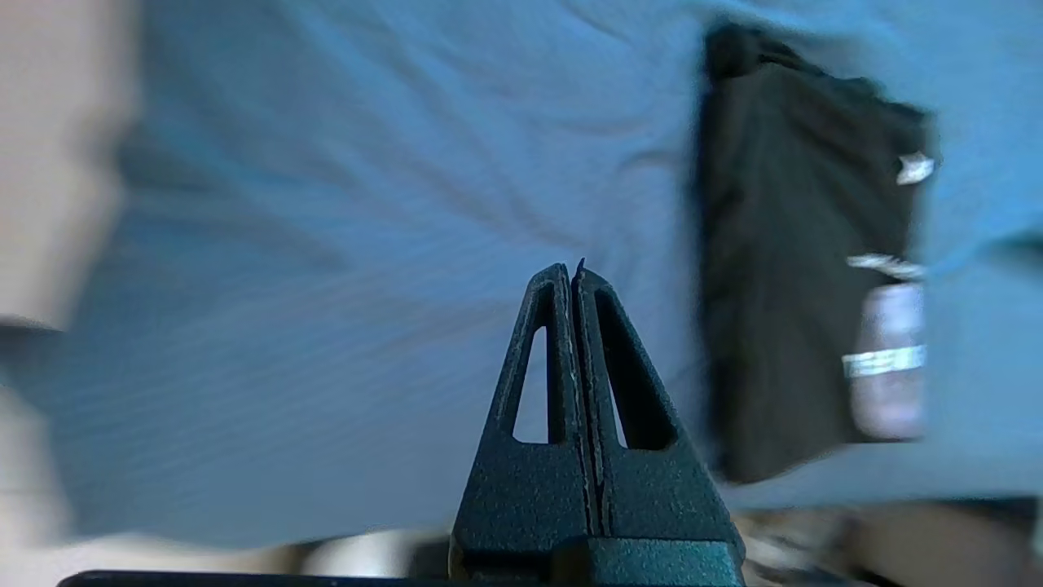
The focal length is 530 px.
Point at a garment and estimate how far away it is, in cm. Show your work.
Location: (799, 270)
Endpoints: (801, 463), (822, 70)
Size in the image = sqrt((822 - 801)^2 + (463 - 70)^2) = 394 px
Actual size ≈ 29.9 cm
Depth = focal length * actual size / size in the image = 530 * 29.9 / 394 = 40.2 cm
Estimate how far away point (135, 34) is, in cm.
22.6
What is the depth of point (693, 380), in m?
0.378
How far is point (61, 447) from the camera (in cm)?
23.0
